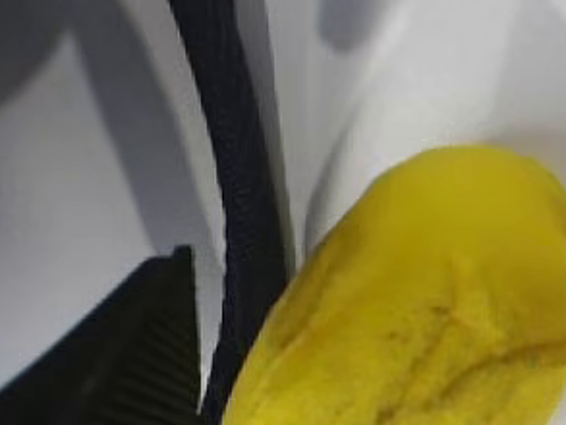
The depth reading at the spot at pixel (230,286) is 18.2 cm.
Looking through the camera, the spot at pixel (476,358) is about 12.3 cm away.
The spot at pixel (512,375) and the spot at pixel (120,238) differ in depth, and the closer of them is the spot at pixel (512,375).
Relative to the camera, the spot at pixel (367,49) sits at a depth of 16.4 cm.
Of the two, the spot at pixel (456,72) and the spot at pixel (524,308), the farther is the spot at pixel (456,72).
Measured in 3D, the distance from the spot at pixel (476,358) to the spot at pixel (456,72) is 5.4 cm.
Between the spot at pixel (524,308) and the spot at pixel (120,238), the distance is 9.8 cm.
